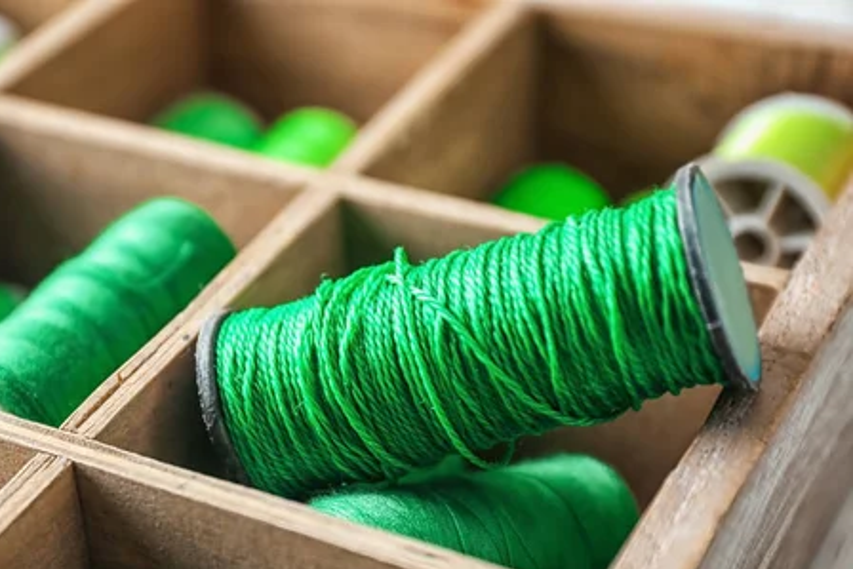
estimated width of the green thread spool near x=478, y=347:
24 mm
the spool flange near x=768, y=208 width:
20 mm
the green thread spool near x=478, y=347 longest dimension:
64 mm
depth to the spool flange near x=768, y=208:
330 mm
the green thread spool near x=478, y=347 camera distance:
253 mm
